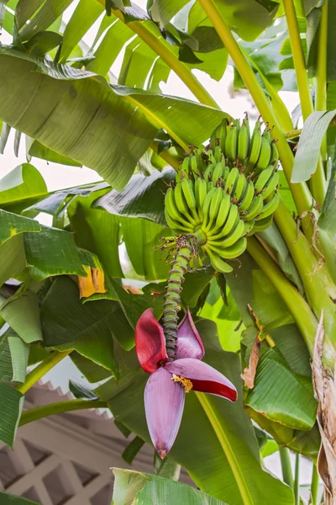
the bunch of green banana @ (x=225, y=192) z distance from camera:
226 cm
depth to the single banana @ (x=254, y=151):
242 cm
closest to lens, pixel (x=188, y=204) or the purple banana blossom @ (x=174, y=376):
The purple banana blossom @ (x=174, y=376)
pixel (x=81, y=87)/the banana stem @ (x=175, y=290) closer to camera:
The banana stem @ (x=175, y=290)
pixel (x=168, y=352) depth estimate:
197 cm
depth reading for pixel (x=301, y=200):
264 cm
